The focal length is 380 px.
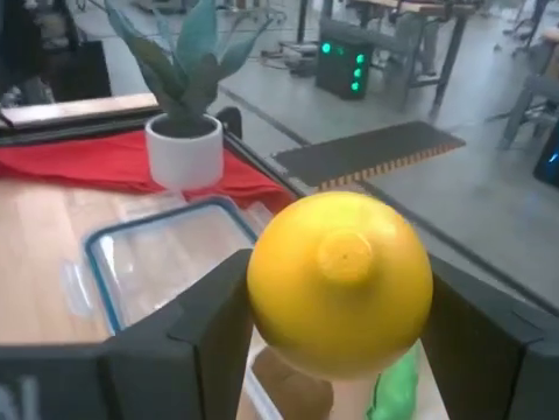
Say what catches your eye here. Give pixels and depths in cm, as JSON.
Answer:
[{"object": "yellow lemon", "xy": [339, 286], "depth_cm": 7.6}]

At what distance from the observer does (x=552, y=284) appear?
62.64 inches

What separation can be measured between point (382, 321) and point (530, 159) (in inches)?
123.29

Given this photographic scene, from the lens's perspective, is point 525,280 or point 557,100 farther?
point 557,100

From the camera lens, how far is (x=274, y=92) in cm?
332.6

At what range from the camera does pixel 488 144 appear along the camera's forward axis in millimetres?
2761

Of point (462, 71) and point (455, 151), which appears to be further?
point (462, 71)

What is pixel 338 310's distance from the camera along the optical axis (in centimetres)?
7.8

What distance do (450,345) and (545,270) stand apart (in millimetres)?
1997

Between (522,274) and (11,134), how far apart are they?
6.104 feet

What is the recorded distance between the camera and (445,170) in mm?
2378

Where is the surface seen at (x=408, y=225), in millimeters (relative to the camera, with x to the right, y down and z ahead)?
(31, 4, 90)

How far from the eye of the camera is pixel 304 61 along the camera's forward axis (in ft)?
12.072

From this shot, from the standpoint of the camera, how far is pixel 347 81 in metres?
3.233

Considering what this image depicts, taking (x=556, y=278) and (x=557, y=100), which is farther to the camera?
(x=557, y=100)

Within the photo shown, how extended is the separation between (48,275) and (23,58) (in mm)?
208

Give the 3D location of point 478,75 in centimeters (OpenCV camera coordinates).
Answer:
(217.4, -147.2, 399.8)

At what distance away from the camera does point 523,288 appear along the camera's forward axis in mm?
1556
